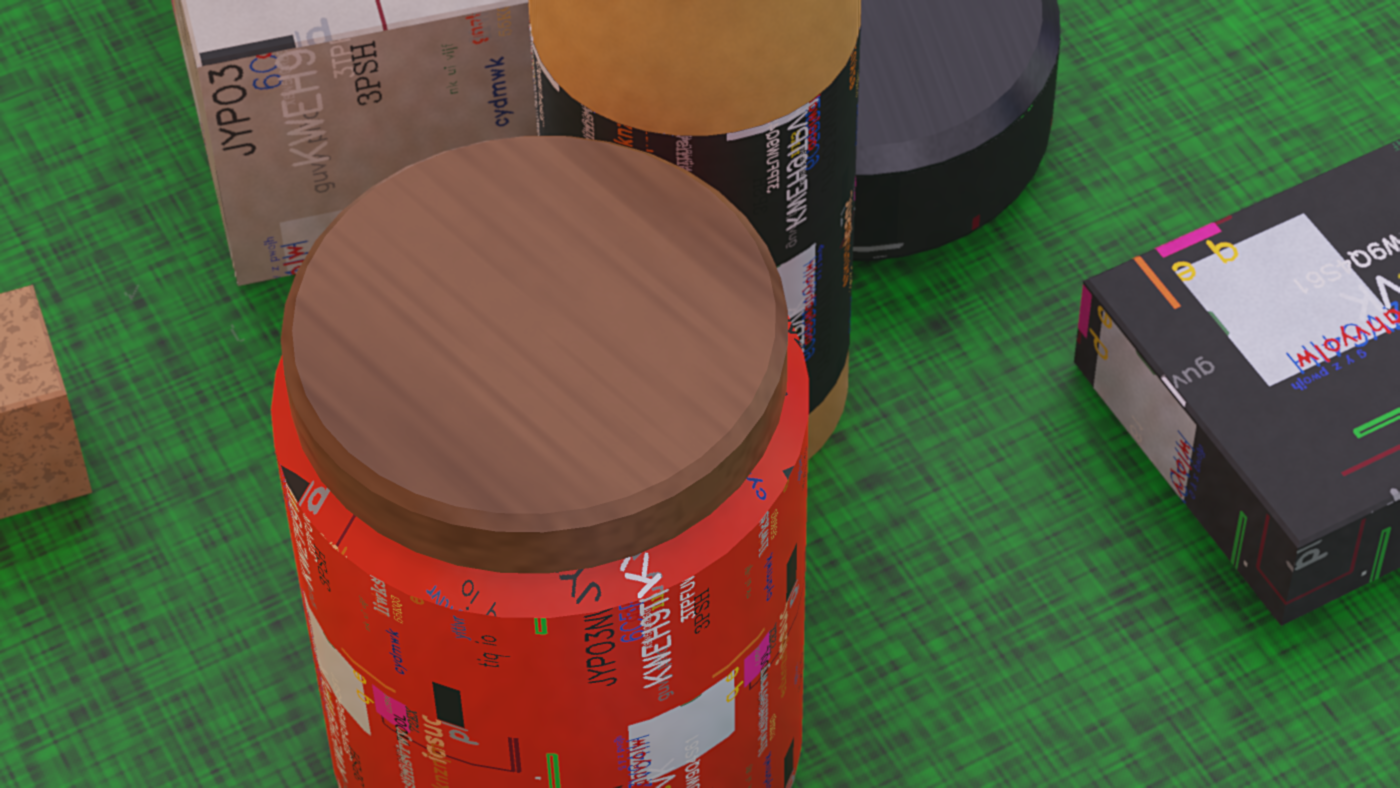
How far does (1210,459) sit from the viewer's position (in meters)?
0.659

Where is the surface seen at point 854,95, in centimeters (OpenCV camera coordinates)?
(2.8, -5.3, 62.0)

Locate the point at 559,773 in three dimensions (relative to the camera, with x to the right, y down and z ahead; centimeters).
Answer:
(-2.3, 6.3, 57.3)

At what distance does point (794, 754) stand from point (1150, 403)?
105mm

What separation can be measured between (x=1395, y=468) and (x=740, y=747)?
0.143m

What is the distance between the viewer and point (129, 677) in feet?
2.156

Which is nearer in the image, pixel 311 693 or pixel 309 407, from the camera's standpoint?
pixel 309 407

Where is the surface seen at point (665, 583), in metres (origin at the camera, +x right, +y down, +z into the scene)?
(-0.005, 0.029, 0.540)

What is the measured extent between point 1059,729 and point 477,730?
13.2 centimetres

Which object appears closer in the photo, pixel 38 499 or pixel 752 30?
pixel 752 30

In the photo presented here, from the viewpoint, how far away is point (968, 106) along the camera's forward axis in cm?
69.6

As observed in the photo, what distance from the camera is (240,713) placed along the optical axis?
0.652 m

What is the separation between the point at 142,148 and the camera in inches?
29.08

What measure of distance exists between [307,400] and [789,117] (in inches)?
4.33

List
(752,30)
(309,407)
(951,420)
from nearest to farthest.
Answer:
1. (309,407)
2. (752,30)
3. (951,420)

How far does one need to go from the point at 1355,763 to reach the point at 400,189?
21.3 cm

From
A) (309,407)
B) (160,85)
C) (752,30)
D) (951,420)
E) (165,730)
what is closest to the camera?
(309,407)

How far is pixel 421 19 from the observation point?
2.193ft

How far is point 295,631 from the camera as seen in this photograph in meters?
0.663

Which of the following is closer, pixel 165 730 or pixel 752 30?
pixel 752 30

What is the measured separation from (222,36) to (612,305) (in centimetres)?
15.1

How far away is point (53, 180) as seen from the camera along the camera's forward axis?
733 mm

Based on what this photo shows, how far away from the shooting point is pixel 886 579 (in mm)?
669
